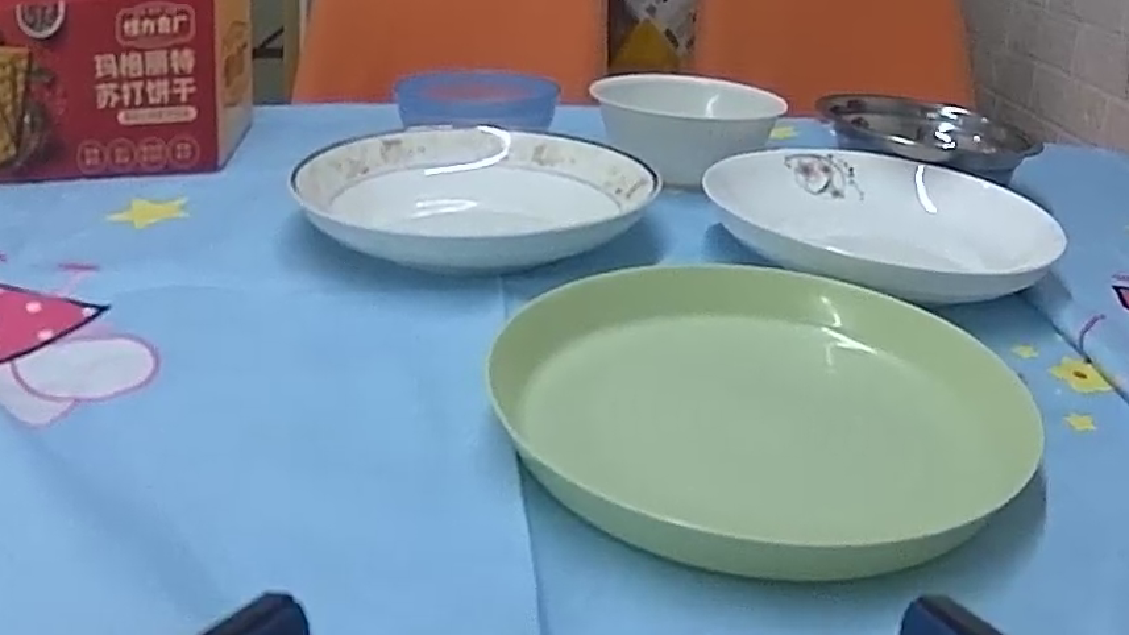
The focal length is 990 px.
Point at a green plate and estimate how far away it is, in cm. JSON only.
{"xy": [764, 413], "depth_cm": 33.0}
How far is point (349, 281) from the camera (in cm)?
40.2
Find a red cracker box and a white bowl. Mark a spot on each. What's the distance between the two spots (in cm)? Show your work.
Red cracker box: pixel (66, 63), depth ~ 48.3 cm
White bowl: pixel (688, 123), depth ~ 51.6 cm
Difference in the image plane ~ 36.2 cm
Depth difference = 51.6 - 48.3 = 3.3 cm
Total distance = sqrt(difference in the image plane**2 + depth difference**2) = sqrt(36.2**2 + 3.3**2) = 36.4 cm
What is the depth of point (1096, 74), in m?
1.101
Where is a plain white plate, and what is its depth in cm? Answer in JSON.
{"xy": [883, 221], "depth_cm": 51.3}
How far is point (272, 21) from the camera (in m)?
1.524
